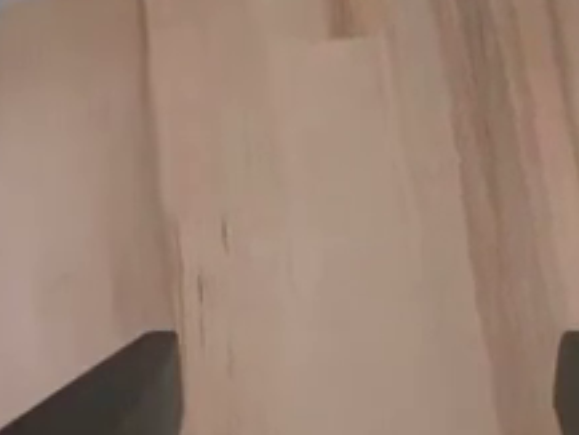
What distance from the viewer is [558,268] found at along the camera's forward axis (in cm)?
33.1

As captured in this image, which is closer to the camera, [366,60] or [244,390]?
[244,390]

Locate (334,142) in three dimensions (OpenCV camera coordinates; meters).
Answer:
(0.017, -0.028, 0.327)

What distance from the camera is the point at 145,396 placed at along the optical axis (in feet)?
0.28

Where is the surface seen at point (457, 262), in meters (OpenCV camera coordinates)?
(0.063, 0.017, 0.324)

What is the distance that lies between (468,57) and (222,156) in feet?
0.35

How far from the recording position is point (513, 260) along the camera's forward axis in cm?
32.8

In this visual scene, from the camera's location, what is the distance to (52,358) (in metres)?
0.29

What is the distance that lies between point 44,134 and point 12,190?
0.02 meters

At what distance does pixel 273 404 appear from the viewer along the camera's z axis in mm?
301

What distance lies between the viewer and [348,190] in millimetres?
323

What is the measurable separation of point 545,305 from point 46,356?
18.2 centimetres

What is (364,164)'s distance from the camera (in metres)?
0.33

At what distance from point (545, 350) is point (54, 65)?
21.0cm

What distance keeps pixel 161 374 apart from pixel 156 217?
219mm

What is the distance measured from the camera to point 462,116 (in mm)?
338

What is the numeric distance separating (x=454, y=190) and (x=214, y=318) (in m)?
0.10

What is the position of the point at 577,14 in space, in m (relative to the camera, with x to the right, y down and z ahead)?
(0.120, -0.084, 0.357)

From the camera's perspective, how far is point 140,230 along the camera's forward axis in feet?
1.01
